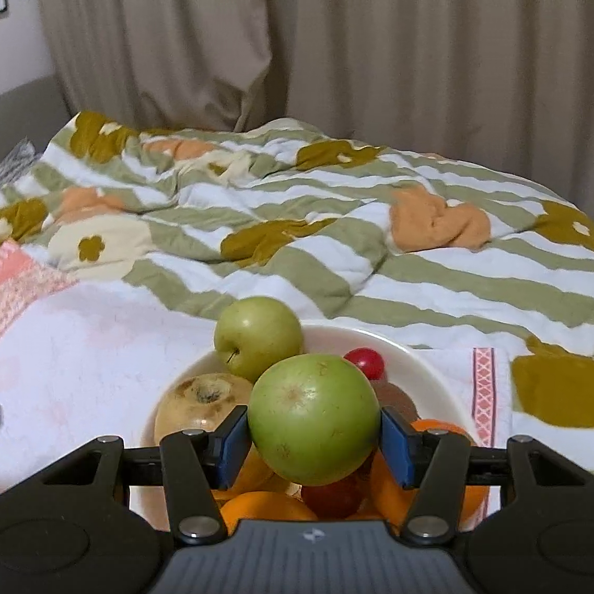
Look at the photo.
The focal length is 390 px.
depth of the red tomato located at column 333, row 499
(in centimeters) 17.4 centimeters.
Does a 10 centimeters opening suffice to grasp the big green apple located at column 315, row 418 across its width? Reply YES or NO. YES.
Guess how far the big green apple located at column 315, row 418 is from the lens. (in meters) 0.119 meters.
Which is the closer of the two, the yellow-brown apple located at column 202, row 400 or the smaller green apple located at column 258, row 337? The yellow-brown apple.
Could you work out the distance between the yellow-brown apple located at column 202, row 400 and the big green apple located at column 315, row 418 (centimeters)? 9.2 centimeters.
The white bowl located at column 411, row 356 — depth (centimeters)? 25.0 centimeters.
